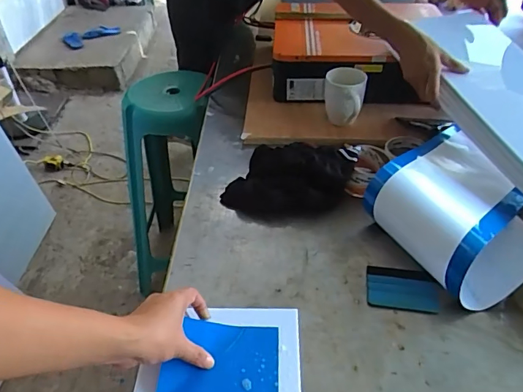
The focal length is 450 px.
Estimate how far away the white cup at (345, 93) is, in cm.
94.5
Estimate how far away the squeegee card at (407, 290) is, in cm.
65.1
